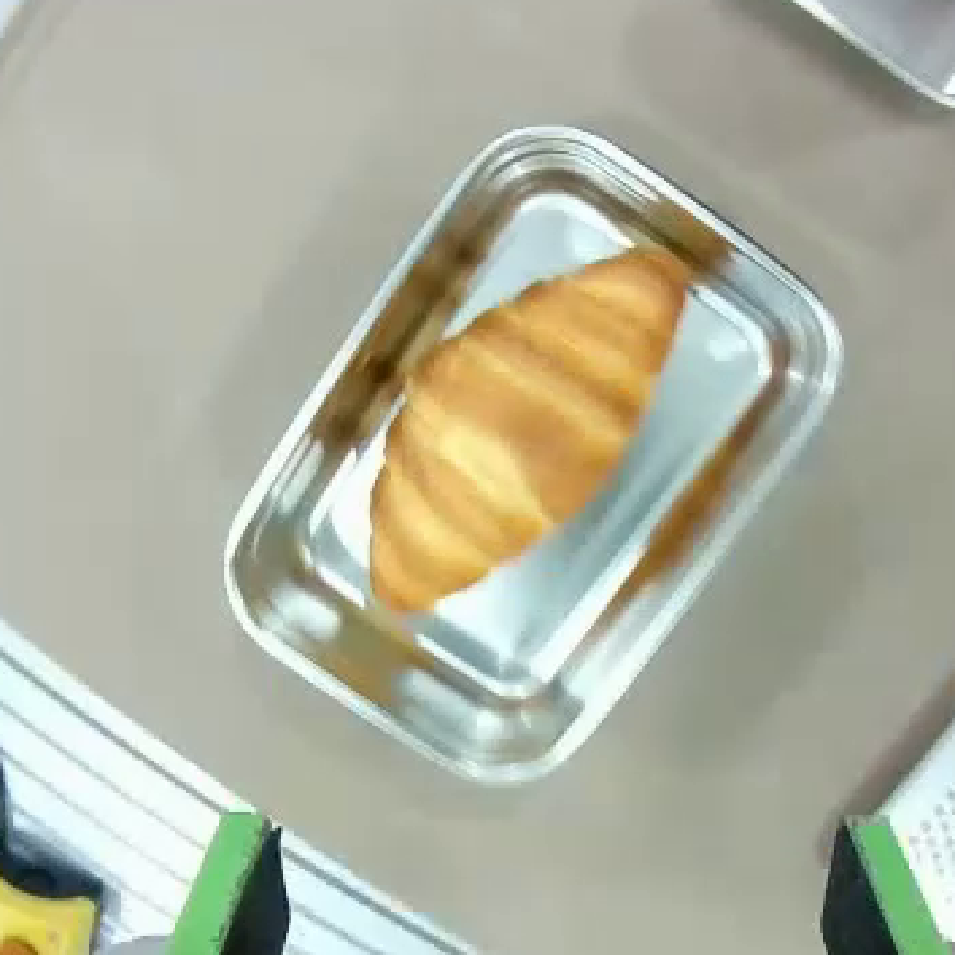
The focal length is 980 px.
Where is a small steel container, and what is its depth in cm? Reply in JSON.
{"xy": [500, 678], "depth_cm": 35.0}
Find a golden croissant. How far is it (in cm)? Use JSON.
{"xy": [519, 416], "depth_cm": 29.1}
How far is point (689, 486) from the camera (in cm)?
33.6
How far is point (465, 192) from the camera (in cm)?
26.9
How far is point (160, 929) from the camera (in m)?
0.544
